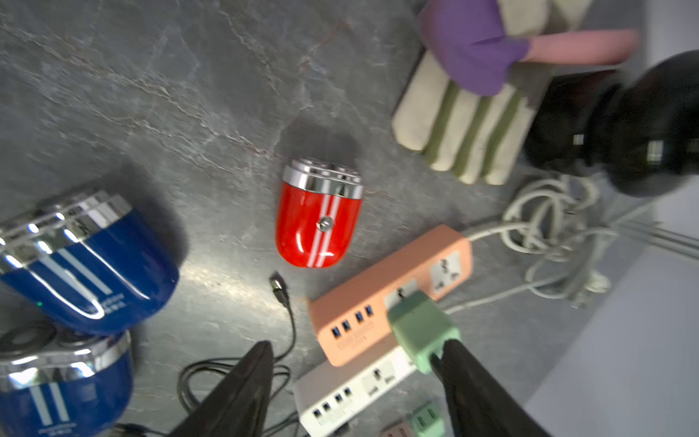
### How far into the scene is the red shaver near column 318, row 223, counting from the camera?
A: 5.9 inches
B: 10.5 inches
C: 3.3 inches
A: 5.9 inches

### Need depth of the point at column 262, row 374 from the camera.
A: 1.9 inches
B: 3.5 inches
B: 3.5 inches

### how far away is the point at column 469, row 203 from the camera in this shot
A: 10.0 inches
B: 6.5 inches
A: 10.0 inches

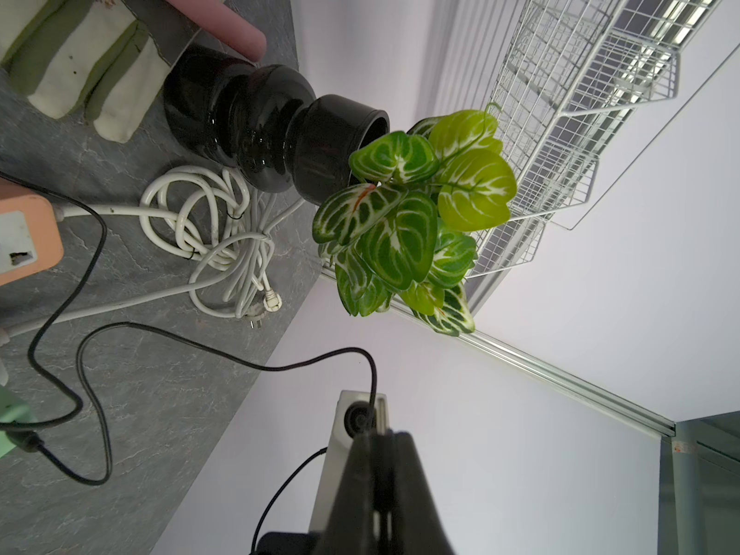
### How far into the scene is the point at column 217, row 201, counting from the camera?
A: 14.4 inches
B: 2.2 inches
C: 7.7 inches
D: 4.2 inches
A: 14.4 inches

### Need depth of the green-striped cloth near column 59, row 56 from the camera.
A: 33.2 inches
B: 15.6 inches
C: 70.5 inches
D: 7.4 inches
D: 7.4 inches

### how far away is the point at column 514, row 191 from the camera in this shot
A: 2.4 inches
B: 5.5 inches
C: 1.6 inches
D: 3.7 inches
B: 5.5 inches

